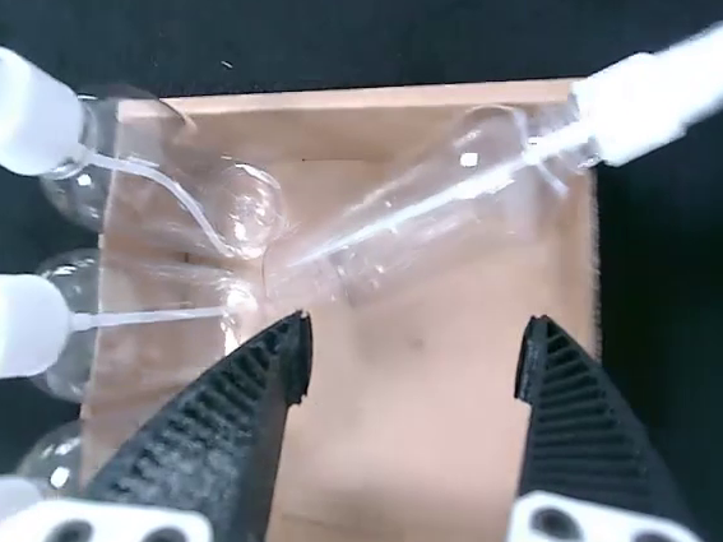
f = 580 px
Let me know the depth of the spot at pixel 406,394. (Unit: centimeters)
21.5 centimeters
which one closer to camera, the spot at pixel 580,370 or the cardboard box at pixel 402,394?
the spot at pixel 580,370
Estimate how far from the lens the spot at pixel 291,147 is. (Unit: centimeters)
21.5 centimeters
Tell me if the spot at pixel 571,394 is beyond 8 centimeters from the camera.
yep
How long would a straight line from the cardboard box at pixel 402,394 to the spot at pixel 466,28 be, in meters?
0.139 meters
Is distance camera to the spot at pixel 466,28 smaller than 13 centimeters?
nope
